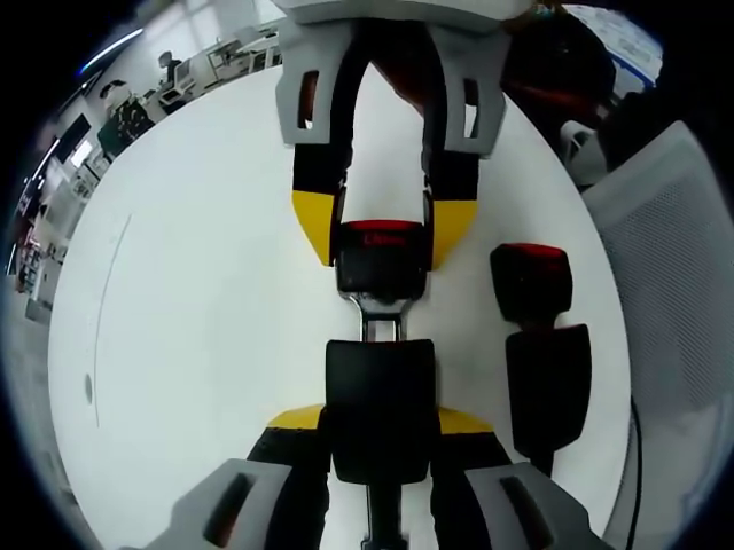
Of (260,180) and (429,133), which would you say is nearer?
(429,133)

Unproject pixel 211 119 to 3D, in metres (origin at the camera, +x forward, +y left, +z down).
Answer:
(0.247, 0.266, -0.275)

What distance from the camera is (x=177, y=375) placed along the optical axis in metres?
0.13

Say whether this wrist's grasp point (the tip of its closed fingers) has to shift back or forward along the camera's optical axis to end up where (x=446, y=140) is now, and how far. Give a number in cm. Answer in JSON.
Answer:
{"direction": "back", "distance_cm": 3.3}

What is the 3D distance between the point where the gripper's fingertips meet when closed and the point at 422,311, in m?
0.06

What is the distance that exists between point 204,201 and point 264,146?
83 millimetres

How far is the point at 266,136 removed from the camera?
0.20 meters

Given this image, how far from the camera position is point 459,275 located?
14.5 cm

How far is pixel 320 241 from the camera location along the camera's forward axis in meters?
0.12

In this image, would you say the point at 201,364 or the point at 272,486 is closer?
the point at 272,486

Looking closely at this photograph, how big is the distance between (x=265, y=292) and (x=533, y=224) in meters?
0.20

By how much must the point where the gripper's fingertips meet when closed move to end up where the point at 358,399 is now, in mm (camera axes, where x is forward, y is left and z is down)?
(-18, 12, -11)

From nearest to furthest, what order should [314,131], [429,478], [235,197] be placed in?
1. [314,131]
2. [429,478]
3. [235,197]

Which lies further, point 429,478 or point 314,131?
point 429,478

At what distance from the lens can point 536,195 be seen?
16.8 cm

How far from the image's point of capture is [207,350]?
0.439 feet

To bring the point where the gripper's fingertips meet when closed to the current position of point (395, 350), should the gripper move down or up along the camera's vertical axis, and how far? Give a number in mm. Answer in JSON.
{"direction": "up", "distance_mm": 33}

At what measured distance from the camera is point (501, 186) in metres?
0.17

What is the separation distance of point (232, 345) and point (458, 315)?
143 millimetres

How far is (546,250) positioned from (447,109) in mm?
98

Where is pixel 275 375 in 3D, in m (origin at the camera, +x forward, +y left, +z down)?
(0.129, 0.060, 0.050)

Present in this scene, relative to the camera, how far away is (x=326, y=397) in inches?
3.96

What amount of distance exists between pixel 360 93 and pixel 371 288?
26.8 centimetres

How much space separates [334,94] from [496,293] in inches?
5.44

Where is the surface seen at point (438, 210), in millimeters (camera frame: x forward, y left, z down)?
(102, -27, -36)

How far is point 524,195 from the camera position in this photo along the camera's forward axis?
0.17 m

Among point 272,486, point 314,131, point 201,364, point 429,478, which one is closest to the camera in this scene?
point 272,486
